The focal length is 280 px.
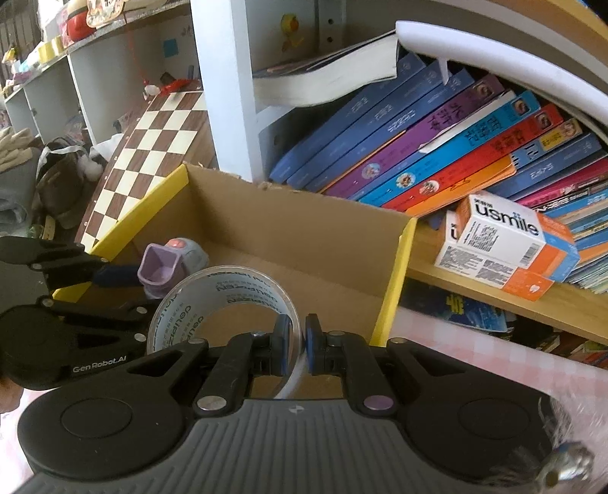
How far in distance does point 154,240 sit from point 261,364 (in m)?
0.22

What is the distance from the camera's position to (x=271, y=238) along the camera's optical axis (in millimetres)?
296

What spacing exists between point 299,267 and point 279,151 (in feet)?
0.47

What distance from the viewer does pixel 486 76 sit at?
0.561 ft

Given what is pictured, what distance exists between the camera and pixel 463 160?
23.4 cm

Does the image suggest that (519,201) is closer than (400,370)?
No

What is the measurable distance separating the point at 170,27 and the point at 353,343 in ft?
2.27

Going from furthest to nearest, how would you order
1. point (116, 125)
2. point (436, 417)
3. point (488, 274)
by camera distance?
point (116, 125)
point (488, 274)
point (436, 417)

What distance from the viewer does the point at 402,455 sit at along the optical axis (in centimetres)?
3.9

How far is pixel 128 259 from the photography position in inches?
9.34

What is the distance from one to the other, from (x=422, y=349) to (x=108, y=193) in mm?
365

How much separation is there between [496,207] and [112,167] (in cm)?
44.9

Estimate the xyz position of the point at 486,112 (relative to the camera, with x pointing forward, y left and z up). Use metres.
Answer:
(0.188, -0.172, 0.127)

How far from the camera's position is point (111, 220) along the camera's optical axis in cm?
28.3

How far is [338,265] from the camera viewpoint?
282mm

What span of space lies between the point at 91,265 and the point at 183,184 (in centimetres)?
14.3

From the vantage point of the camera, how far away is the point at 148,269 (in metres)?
0.20

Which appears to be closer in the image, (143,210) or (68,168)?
(143,210)

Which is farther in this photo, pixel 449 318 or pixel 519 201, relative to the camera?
pixel 449 318

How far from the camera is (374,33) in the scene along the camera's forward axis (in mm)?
319

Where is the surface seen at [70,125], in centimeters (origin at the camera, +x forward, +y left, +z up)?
(60.8, 69.9, 39.9)

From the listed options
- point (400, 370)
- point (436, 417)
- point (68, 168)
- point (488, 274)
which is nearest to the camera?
point (436, 417)

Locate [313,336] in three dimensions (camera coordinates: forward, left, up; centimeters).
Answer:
(10.2, -0.7, -3.1)
